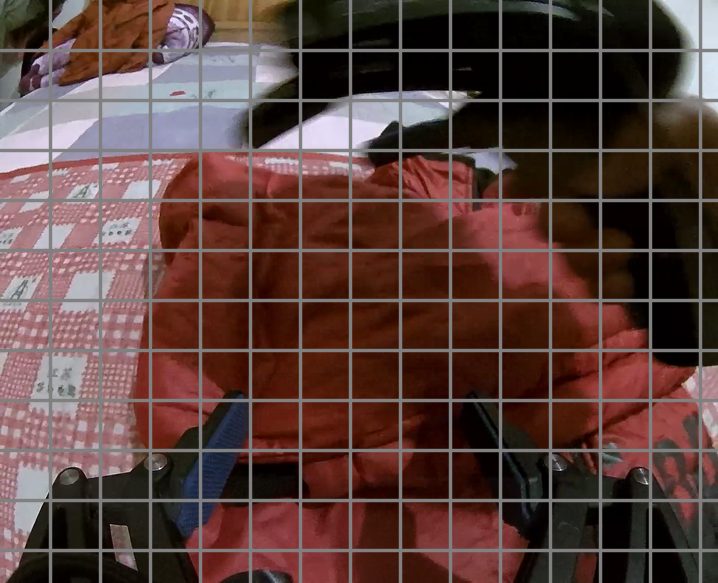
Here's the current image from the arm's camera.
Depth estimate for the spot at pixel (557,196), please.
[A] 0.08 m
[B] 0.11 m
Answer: [A]
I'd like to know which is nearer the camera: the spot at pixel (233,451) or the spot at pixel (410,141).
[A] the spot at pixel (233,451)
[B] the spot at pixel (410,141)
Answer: [A]
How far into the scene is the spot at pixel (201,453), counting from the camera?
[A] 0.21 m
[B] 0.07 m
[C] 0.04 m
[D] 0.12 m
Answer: [B]
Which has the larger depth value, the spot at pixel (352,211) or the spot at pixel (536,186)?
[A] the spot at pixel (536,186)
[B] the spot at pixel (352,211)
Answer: [B]
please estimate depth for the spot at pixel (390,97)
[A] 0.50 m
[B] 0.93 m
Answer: [A]
